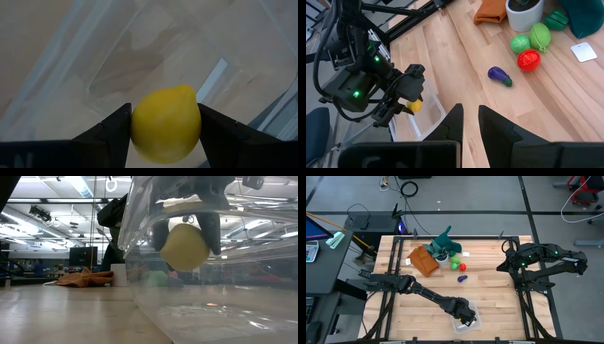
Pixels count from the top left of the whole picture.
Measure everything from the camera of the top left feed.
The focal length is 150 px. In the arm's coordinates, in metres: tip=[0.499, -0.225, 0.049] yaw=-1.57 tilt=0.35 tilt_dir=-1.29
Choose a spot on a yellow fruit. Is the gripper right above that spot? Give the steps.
Yellow fruit: pixel (166, 123)
Spot straight below the gripper: (164, 111)
Gap right in the image ≈ -0.009 m
Gap up in the image ≈ 0.004 m
Image right, in the arm's axes = (cos(yaw), sin(yaw)) = (cos(-1.57), sin(-1.57)) = (0.001, -1.000)
Image up, in the arm's axes = (-sin(yaw), cos(yaw)) = (1.000, 0.001)
Move = gap right × image right + gap up × image up = -0.009 × (0.001, -1.000) + 0.004 × (1.000, 0.001) = (0.004, 0.009) m
Goal = tip + move = (0.499, -0.225) + (0.004, 0.009) = (0.503, -0.216) m
Distance to move = √(0.004² + 0.009²) = 0.010 m
Lined up (within 0.02 m)? 0.010 < 0.02, so yes
